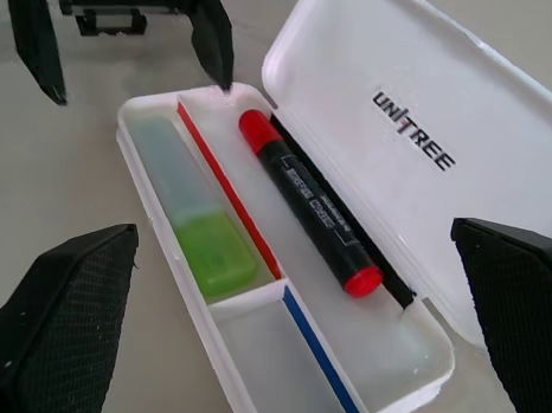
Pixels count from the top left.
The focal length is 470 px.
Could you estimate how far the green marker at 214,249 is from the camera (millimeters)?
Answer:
202 millimeters
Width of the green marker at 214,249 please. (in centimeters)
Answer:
2.7 centimeters
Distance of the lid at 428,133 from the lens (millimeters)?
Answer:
213 millimeters
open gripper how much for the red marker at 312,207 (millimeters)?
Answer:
18 millimeters
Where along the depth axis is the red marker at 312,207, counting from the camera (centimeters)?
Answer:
22.7 centimeters
